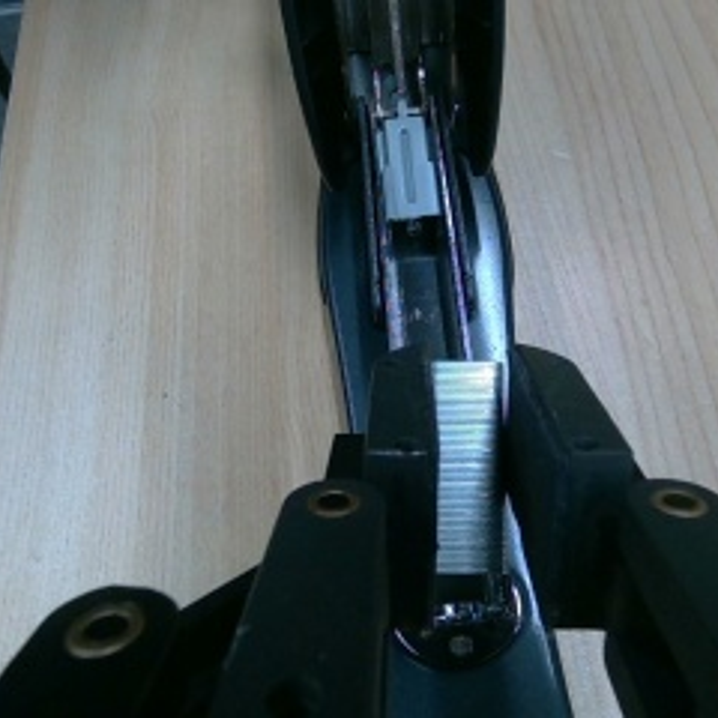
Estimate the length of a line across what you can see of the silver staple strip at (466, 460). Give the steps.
True span ≈ 3.1 cm
Endpoints: (465, 362), (469, 572)
Span in pixels = √((469 − 465)² + (572 − 362)²) = 210 px
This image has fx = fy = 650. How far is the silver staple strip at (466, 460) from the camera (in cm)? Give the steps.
Distance from the camera = focal length × true span ÷ span in pixels = 650 × 3.1 ÷ 210 = 9.6 cm
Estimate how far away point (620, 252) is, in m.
0.190
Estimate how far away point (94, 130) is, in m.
0.214
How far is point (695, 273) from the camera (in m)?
0.186
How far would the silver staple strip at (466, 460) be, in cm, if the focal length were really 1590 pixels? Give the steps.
Distance from the camera = focal length × true span ÷ span in pixels = 1590 × 3.1 ÷ 210 = 23.5 cm
